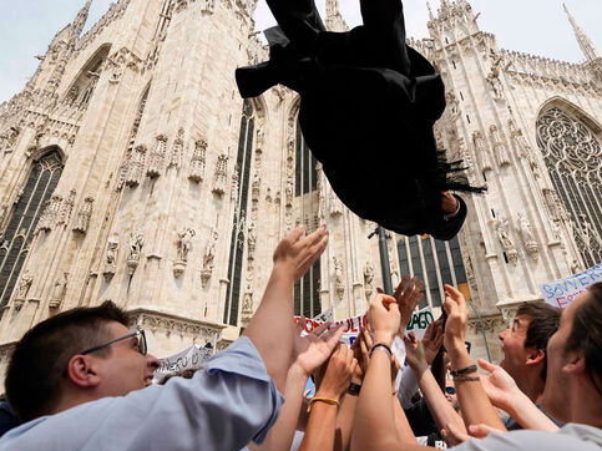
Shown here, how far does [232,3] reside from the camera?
2000cm

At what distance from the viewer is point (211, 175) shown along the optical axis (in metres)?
15.9

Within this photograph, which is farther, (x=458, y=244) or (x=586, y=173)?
(x=586, y=173)

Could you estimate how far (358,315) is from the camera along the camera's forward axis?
1358 cm

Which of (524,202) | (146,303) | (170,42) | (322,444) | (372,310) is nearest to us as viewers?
(322,444)

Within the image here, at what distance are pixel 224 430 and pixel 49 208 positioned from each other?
19.7 m

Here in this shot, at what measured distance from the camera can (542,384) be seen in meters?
2.37

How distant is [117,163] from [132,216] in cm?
591

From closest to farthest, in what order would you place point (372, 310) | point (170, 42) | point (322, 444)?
point (322, 444)
point (372, 310)
point (170, 42)

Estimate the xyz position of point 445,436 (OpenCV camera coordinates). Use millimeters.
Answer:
(711, 1010, 2114)

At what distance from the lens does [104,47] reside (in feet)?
87.5

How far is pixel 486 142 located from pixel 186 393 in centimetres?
1785

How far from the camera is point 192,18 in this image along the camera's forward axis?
18.9 m

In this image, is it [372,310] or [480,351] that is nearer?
[372,310]

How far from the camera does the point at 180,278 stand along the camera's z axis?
542 inches

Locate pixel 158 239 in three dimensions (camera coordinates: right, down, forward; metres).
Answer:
(-4.46, 0.36, 13.86)

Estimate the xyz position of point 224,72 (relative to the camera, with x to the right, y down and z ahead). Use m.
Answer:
(-3.29, -6.80, 18.19)

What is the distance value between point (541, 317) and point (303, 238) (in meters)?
1.55

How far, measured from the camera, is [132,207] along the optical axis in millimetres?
15189

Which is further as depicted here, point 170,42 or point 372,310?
point 170,42

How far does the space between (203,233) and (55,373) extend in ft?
44.1

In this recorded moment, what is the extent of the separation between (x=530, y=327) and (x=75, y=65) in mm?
32370

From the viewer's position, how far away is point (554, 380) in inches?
60.3
